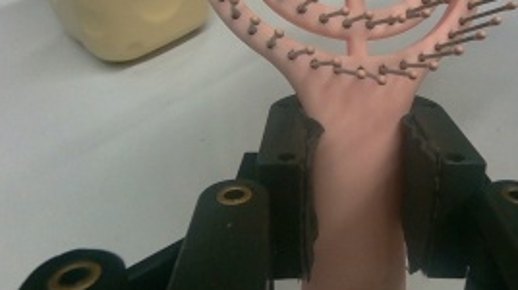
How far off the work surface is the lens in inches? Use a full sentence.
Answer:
The lens's height over the work surface is 6.6 in.
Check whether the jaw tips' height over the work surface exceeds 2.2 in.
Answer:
yes
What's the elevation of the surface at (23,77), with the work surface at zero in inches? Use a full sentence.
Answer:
Measured up from the work surface, the surface at (23,77) is at 0.0 in.
